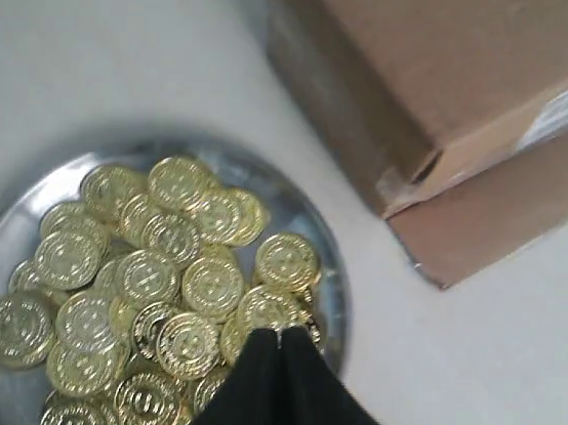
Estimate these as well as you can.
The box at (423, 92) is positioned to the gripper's right.
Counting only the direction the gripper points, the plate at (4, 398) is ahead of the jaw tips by eleven centimetres.
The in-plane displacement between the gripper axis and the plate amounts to thirteen centimetres left and ten centimetres down.
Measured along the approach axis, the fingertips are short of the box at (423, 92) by eleven centimetres.
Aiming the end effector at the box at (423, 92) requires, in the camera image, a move up.
